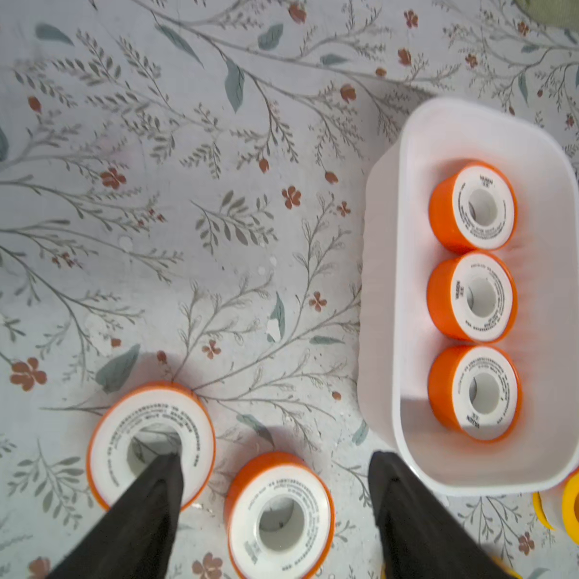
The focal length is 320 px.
Which horizontal direction in the frame leads the white storage box at pixel (453, 131) to the floral cloth at pixel (105, 165)?
left
Direction in the image for moving the white storage box at pixel (453, 131) to the roll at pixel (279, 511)? Answer up or down.
down
Which vertical direction in the image leads the gripper away from the floral cloth at pixel (105, 165)?
down
I need the roll at the floral cloth at pixel (105, 165). Do I move it left or right in the picture?
left
